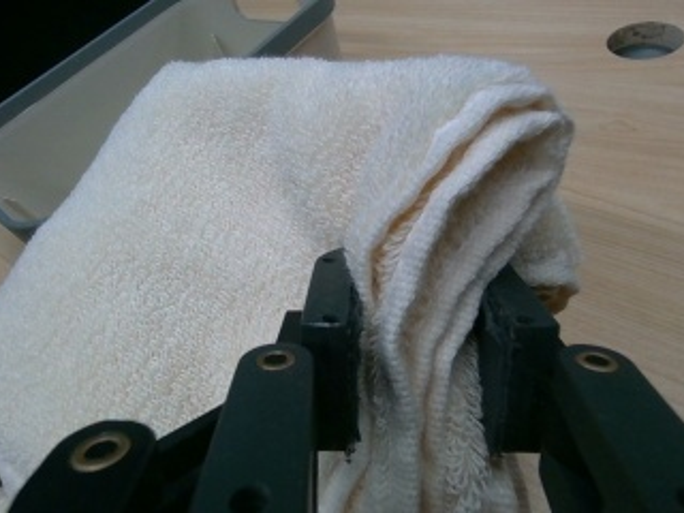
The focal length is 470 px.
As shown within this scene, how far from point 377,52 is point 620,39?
0.20 m

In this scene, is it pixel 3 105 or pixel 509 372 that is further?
pixel 3 105

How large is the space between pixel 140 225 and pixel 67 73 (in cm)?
33.6

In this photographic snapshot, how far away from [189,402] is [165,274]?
0.03 metres

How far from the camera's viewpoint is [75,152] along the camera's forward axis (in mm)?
398

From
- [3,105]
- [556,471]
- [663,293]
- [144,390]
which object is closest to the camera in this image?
[556,471]

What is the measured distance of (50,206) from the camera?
37.3 centimetres

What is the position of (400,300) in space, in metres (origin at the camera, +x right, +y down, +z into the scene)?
(0.009, 0.007, 0.073)

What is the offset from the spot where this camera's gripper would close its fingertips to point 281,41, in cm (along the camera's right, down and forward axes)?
(-5.4, -14.4, 18.8)

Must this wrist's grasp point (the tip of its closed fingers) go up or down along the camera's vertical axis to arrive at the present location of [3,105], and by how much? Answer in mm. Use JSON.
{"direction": "up", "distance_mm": 120}

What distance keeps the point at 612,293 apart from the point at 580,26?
0.825ft

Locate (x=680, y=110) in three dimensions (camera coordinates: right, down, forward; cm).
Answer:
(20.7, -8.9, 27.0)

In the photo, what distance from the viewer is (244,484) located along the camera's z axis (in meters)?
0.05

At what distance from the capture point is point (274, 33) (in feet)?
0.97

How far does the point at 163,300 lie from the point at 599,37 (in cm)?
37.3

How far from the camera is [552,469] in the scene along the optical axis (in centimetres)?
6.8

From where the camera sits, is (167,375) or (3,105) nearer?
(167,375)

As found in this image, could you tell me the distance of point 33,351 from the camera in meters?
0.12

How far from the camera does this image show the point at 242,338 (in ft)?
0.33

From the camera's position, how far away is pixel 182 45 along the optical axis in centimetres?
44.1

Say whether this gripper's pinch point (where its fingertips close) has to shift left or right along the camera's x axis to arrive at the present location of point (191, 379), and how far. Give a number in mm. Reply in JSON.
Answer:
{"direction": "left", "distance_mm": 46}

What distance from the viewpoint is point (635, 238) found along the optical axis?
0.23m

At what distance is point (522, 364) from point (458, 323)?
0.040ft

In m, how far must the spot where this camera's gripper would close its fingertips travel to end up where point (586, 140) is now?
0.23

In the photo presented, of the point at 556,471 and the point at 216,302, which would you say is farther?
the point at 216,302

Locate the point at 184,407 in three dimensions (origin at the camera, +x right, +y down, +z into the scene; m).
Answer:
(-0.032, 0.030, 0.095)

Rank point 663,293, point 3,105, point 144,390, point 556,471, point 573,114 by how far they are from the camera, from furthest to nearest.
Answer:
point 3,105, point 573,114, point 663,293, point 144,390, point 556,471
